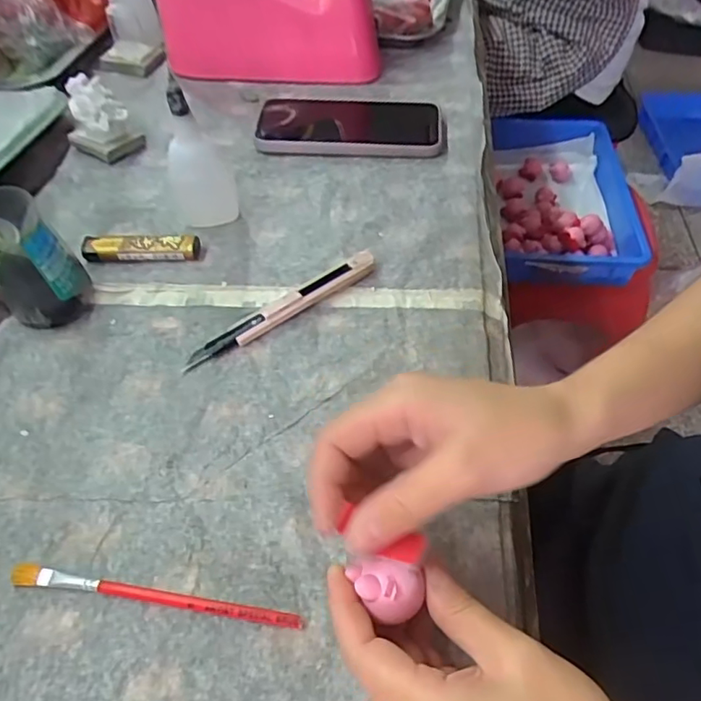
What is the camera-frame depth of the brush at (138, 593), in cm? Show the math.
Edges: (10, 573), (302, 619)
Physical size across the view ≈ 14.2 cm
Size in the image = sqrt((302 - 10)^2 + (619 - 573)^2) = 296 px
Focal length ≈ 550 px
Depth = focal length * physical size / size in the image = 550 * 14.2 / 296 = 26.4 cm
